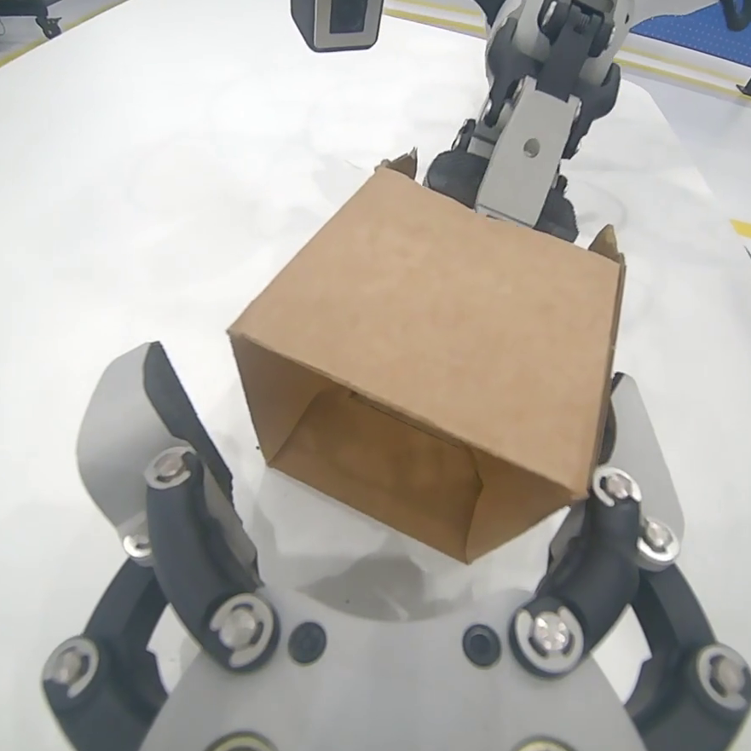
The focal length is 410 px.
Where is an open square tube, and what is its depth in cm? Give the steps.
Position in the image: (431, 326)
Edges: (257, 297), (602, 436)
Size in the image = sqrt((602 - 257)**2 + (436 - 297)**2) = 372 px
Real size ~ 8.1 cm
Distance = focal length * real size / size in the image = 410 * 8.1 / 372 = 8.9 cm
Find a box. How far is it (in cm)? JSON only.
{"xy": [455, 297], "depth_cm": 9.9}
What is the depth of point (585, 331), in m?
0.098
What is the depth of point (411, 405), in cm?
8.3
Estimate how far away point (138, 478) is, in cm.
8.0
